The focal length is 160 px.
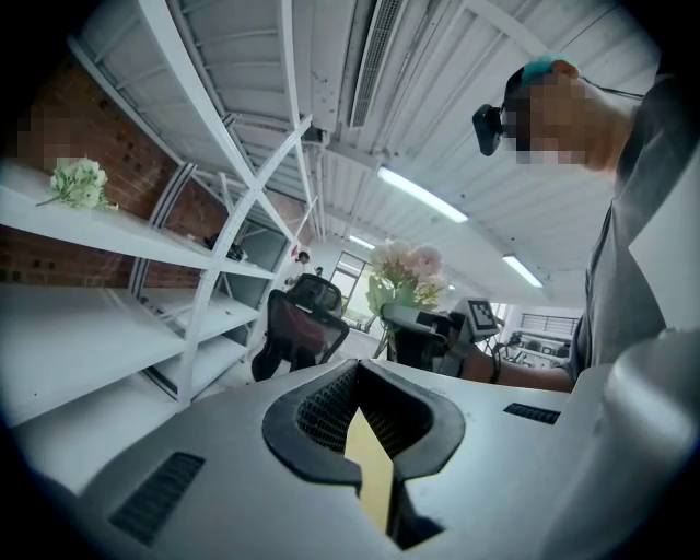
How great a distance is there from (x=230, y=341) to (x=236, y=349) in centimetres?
15.0

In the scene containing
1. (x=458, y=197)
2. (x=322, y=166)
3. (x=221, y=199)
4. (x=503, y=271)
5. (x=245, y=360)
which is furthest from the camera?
(x=503, y=271)

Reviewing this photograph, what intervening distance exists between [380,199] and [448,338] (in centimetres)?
296.6

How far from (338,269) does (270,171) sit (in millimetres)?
4262

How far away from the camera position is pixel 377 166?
5.273ft

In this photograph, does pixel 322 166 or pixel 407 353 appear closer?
pixel 407 353

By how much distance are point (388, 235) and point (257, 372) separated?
3.77 m

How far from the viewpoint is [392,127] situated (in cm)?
133.5

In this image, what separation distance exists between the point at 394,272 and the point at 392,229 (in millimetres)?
3647

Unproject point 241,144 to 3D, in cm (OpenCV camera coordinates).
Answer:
(-90.3, -107.9, 94.8)

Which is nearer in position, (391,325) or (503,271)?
(391,325)

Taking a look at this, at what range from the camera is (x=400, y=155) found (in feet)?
5.55

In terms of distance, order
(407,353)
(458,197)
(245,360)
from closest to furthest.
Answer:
(407,353) → (245,360) → (458,197)

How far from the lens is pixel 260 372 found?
883 millimetres

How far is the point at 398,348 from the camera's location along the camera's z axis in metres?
0.25

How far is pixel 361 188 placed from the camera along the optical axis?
103.70 inches

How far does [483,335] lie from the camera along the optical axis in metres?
0.20

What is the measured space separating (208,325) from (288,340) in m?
0.53

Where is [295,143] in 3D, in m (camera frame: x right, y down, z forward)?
(-0.351, -0.820, 0.801)

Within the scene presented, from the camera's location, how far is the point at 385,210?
3021mm

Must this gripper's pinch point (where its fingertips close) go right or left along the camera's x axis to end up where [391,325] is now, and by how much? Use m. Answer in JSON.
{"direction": "right", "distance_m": 0.049}

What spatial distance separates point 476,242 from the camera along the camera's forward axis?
2.61 meters

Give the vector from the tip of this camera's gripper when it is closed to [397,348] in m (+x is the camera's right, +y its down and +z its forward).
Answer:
(0.061, 0.057, 0.139)

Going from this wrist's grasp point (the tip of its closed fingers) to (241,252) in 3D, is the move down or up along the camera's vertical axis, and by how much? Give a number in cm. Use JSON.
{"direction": "up", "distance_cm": 25.4}

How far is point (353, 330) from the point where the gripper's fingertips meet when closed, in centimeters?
157.1

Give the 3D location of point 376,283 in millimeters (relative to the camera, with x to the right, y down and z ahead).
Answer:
(36, 7, 262)
